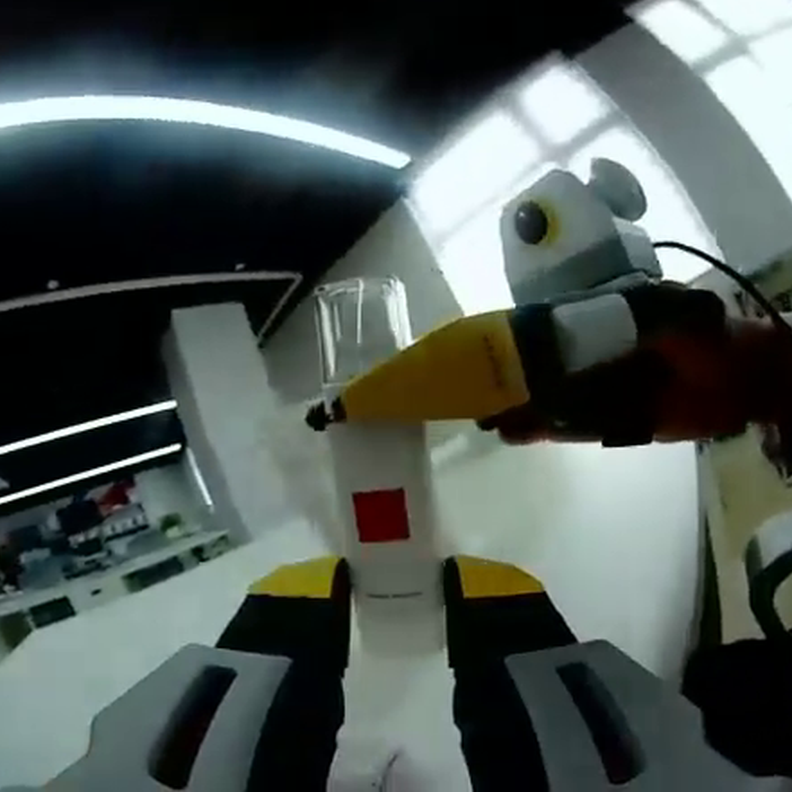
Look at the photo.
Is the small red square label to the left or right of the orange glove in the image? left
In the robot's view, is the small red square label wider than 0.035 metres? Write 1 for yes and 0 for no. 0
